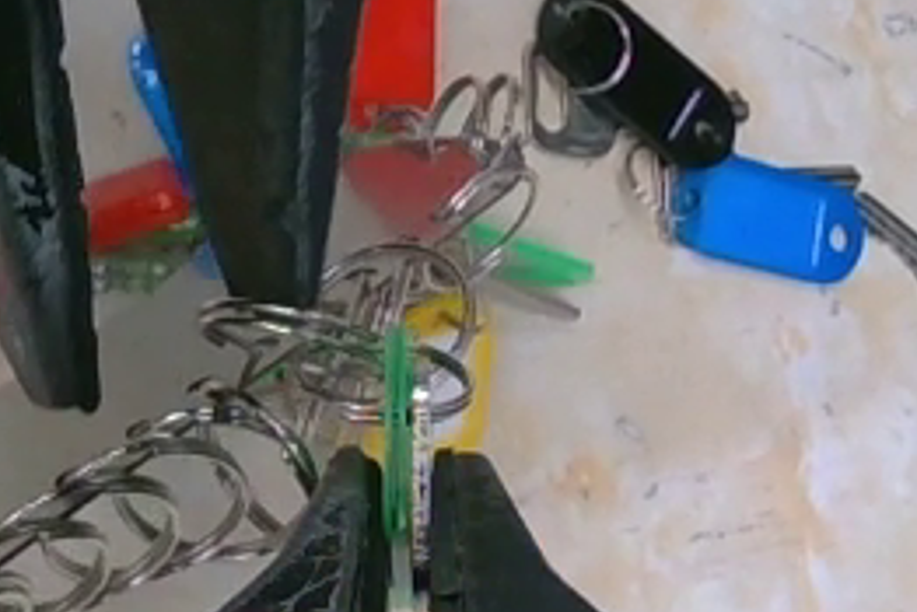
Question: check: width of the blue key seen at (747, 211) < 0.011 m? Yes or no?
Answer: No.

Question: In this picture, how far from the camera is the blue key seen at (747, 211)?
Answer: 0.283 m.

